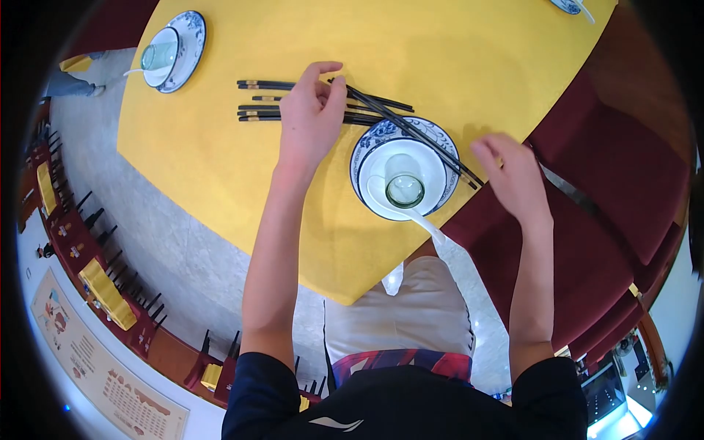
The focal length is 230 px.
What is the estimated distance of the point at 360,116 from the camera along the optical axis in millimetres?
292

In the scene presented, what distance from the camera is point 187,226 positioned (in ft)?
4.336

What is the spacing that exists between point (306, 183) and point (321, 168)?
0.100 metres

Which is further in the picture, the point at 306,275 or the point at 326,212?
the point at 306,275

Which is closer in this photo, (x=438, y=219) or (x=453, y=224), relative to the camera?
(x=438, y=219)

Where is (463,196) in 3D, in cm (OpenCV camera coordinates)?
(17.1, -4.9, 35.9)

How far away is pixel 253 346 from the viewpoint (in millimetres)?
239

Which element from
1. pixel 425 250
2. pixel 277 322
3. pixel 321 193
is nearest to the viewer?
pixel 277 322

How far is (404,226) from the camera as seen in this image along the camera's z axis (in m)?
0.394

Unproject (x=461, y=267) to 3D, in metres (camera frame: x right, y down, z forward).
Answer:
(0.688, 0.298, 1.461)

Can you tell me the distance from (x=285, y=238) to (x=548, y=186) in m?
0.748

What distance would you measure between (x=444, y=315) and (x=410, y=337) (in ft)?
0.329

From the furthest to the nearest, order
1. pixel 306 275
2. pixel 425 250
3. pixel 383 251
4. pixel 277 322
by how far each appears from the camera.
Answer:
1. pixel 425 250
2. pixel 306 275
3. pixel 383 251
4. pixel 277 322

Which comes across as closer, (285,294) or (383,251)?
(285,294)

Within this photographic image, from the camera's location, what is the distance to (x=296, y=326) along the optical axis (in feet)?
6.518

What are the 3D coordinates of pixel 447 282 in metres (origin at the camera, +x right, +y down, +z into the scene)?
(0.229, 0.156, 0.575)

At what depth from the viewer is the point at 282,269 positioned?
0.860ft

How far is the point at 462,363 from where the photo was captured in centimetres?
40.5

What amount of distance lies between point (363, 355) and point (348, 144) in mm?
432

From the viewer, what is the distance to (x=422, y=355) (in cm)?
42.1

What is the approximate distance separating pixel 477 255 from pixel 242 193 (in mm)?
747

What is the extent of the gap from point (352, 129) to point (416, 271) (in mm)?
453

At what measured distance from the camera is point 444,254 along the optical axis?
1.398 metres
